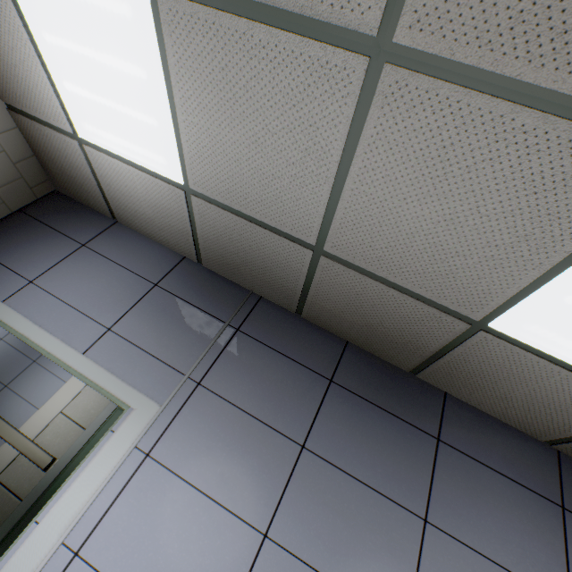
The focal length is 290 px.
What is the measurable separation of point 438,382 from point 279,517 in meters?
1.42

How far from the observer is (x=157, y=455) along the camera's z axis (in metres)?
1.72

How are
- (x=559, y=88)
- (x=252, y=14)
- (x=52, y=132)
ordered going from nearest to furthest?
(x=559, y=88), (x=252, y=14), (x=52, y=132)

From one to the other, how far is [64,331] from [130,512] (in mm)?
1301

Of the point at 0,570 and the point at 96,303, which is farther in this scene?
the point at 96,303

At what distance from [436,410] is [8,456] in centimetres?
571

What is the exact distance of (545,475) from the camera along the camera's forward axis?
192 centimetres

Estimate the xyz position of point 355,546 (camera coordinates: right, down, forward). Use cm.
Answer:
(39, 145, 159)

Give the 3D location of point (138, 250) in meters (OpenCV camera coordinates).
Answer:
(-1.35, -0.32, 2.61)

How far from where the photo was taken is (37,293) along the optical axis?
2.24 meters

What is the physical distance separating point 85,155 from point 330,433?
2793 mm

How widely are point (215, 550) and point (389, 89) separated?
90.0 inches

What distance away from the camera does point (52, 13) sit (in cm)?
149

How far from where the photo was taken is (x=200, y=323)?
2.26 meters

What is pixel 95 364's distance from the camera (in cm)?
197

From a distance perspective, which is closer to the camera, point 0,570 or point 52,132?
point 0,570

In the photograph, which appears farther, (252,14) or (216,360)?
(216,360)

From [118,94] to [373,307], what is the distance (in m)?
2.01

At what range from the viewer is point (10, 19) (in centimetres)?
165

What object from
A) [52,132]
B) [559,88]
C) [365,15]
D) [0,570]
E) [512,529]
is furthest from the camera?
[52,132]

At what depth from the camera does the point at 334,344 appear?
2299 millimetres

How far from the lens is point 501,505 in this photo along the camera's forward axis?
1.79m

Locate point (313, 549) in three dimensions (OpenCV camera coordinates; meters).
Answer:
(0.15, 1.44, 1.56)
